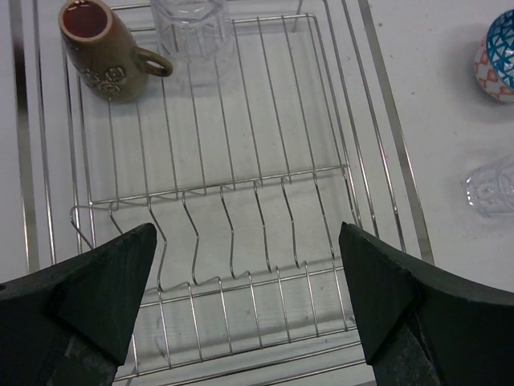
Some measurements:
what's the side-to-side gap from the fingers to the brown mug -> Left: 0.125m
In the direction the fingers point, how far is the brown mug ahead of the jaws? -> Around 0.195m
